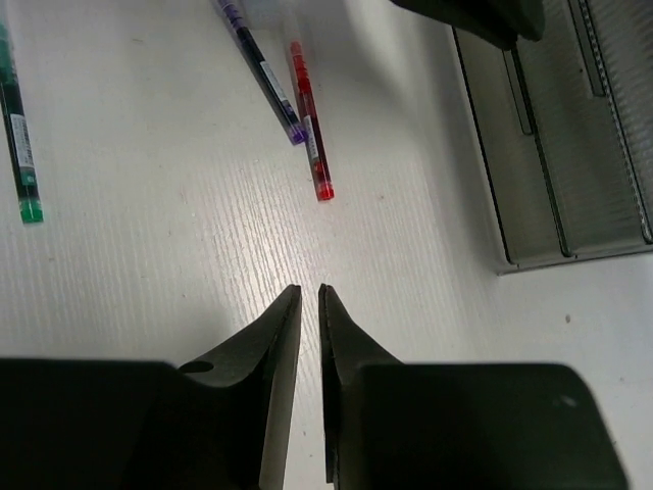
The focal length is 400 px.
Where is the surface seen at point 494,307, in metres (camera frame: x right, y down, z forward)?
(0.127, 0.043, 0.301)

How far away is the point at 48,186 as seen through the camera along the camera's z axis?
0.220 meters

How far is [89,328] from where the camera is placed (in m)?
0.215

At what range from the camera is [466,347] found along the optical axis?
11.35 inches

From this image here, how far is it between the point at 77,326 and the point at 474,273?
0.862 ft

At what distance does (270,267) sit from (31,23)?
19.9 cm

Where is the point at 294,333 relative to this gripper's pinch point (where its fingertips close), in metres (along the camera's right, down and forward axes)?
(-0.004, 0.010, -0.020)

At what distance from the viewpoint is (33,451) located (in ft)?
0.098

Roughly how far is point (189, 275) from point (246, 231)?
4.3cm

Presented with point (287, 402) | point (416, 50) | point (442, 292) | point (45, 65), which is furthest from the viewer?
point (416, 50)

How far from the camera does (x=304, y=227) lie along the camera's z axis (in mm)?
264

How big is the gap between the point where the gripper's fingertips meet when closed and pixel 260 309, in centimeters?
10.4

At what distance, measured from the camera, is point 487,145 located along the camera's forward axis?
0.312m

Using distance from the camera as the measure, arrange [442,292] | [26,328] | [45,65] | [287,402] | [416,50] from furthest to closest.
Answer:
[416,50]
[442,292]
[45,65]
[26,328]
[287,402]

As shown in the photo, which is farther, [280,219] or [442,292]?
[442,292]

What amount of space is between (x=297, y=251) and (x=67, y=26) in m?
0.193

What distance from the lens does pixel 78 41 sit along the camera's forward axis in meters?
0.237

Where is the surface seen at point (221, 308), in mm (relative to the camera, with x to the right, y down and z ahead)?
(-63, 34, 239)

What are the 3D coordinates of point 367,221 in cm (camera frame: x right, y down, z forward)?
(2.9, -2.1, 27.9)

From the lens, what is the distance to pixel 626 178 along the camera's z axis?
0.222 metres

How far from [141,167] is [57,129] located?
1.93 inches

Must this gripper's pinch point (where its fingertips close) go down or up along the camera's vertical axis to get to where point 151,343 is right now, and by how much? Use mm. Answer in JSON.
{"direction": "down", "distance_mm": 35}

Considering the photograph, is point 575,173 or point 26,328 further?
point 575,173

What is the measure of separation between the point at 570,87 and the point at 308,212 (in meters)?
0.180

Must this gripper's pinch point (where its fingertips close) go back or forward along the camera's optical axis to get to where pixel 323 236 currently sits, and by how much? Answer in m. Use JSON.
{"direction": "forward", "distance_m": 0.118}

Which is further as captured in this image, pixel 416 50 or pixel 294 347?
pixel 416 50

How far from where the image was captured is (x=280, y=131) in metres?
0.269
